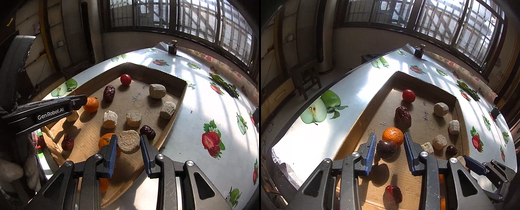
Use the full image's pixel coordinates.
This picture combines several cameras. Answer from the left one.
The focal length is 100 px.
[request] Does the red tomato at <126, 79> fit in 0.05 metres of space side to side? Write 1 for yes and 0 for no.
[reply] 1
[request] In terms of distance to the camera, which is greater: the glossy fruit-print cloth at <210, 105> or the shallow cardboard tray at <179, 103>?
[reply] the glossy fruit-print cloth
[request] How long would a straight line from the shallow cardboard tray at <179, 103> to the round beige chunk at <128, 141> be (meters)?
[reply] 0.130 metres
